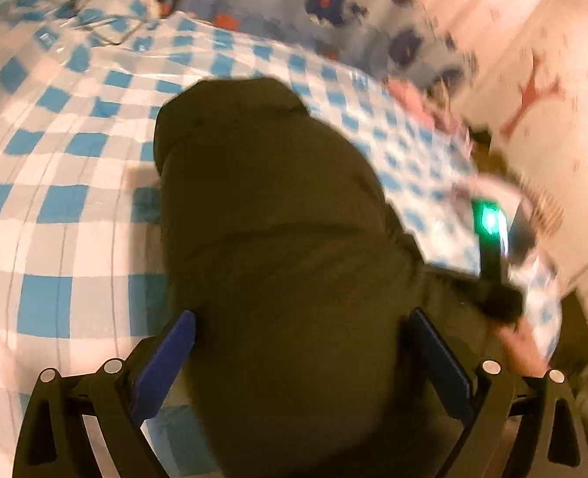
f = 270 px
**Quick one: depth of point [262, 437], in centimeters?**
Approx. 8.3 centimeters.

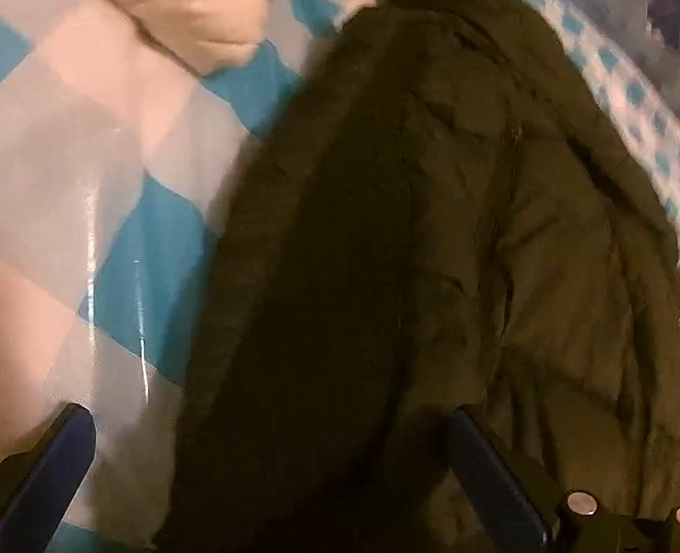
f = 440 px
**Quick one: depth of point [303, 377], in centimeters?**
Approx. 11.8 centimeters.

